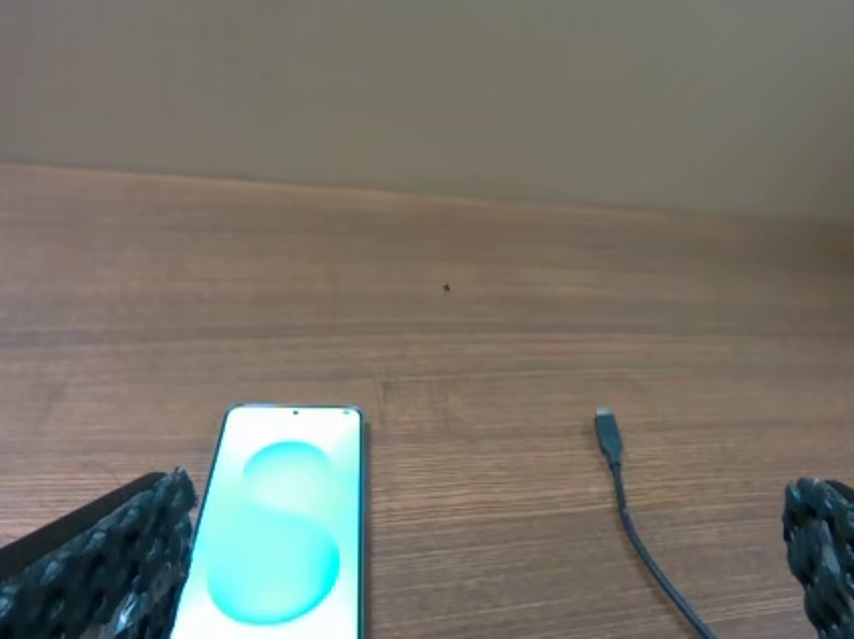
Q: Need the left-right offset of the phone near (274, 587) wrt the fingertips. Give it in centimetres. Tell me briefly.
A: About 8.9 cm to the left.
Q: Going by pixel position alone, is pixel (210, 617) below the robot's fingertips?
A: Yes.
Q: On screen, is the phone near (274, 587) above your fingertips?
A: No.
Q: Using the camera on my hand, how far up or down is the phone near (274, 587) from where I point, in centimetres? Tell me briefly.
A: 14.8 cm down.
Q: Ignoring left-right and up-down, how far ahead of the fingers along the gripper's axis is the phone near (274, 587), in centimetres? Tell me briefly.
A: About 10.4 cm, forward only.
